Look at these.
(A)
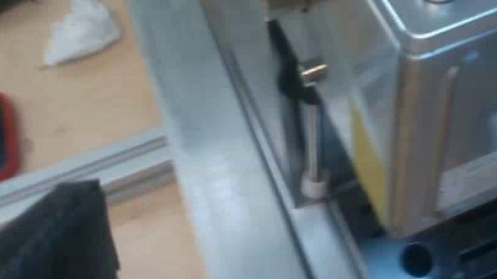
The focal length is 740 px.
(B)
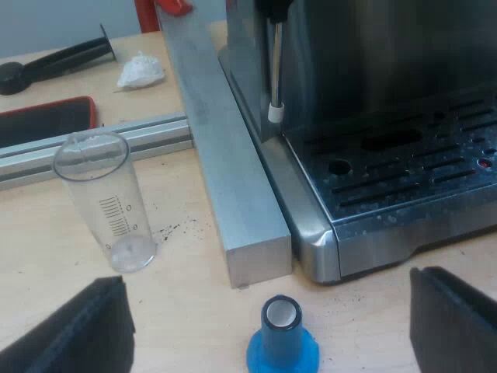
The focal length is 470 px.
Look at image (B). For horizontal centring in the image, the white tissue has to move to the right.
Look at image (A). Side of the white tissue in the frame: left.
